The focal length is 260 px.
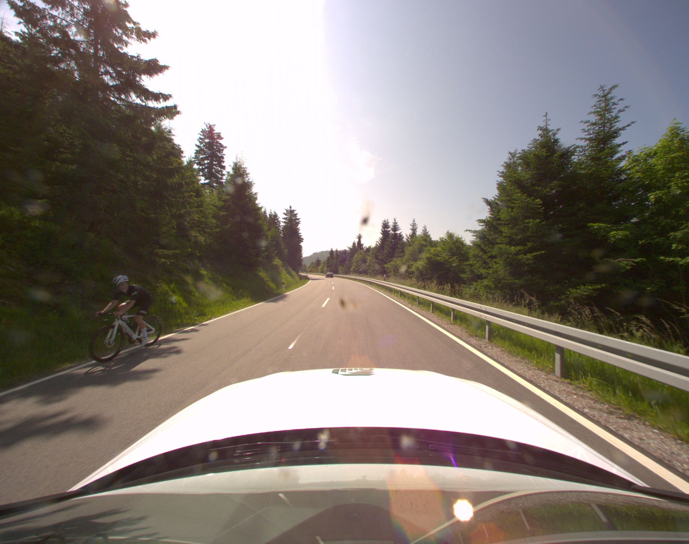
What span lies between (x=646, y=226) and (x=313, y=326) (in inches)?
540

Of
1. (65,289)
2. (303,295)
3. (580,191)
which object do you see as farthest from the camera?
(303,295)

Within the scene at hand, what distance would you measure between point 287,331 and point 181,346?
2355 millimetres

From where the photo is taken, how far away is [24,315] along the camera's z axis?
20.2ft

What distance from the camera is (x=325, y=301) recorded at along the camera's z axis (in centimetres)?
1386

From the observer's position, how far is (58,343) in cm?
617

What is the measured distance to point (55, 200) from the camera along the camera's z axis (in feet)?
34.7

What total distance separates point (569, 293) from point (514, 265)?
2278 mm

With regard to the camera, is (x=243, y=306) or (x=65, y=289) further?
(x=243, y=306)

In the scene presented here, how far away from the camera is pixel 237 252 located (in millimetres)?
21331

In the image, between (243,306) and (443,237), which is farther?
(443,237)

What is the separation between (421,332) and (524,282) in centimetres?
697

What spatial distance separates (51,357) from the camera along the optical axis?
16.7 ft

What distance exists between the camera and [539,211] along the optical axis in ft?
41.2

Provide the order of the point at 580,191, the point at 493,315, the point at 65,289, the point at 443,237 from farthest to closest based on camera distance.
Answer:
the point at 443,237
the point at 580,191
the point at 65,289
the point at 493,315

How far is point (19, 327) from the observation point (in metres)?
5.84

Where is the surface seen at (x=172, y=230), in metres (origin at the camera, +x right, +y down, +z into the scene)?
(-8.31, -1.84, 12.08)

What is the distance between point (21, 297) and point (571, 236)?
19.0 meters

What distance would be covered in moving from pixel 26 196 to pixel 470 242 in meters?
20.8

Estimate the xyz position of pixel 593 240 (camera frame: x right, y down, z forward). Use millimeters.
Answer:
(11173, -1360, 11813)

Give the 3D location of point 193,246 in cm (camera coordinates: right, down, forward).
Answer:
(-1021, -158, 1683)

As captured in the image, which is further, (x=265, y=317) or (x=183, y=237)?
(x=183, y=237)

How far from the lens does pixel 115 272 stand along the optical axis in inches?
386
